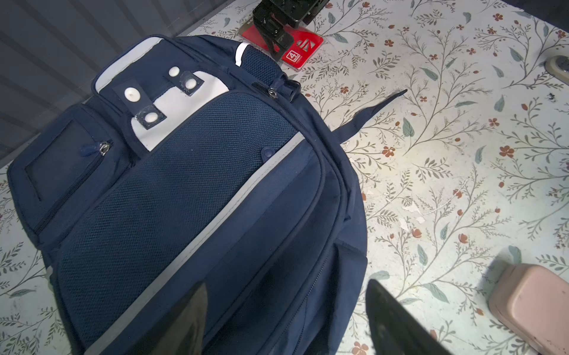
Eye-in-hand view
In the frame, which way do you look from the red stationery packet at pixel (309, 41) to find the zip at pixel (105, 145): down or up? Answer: down
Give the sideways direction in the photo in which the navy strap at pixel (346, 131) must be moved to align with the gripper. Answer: left
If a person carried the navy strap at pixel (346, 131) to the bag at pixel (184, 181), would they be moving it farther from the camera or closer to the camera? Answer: closer
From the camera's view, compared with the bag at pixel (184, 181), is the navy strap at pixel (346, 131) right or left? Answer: right
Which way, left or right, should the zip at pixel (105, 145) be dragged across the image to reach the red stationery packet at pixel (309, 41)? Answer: right
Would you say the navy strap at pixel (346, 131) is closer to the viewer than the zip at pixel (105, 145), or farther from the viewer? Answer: farther
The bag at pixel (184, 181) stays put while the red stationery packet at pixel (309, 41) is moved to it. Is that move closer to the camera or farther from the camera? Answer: closer
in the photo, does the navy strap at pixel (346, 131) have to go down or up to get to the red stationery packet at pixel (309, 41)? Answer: up
